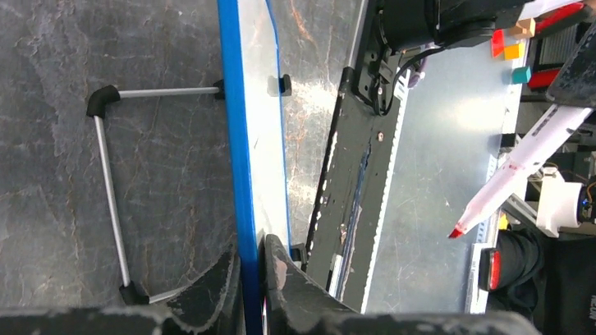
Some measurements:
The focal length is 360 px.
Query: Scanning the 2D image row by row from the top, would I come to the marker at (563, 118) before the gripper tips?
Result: Yes.
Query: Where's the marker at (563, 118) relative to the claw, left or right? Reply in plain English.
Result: Right!
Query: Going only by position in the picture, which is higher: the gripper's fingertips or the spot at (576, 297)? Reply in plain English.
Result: In the picture, the gripper's fingertips appear higher than the spot at (576, 297).
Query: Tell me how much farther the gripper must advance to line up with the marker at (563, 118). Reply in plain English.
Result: Estimated 0.9 cm.
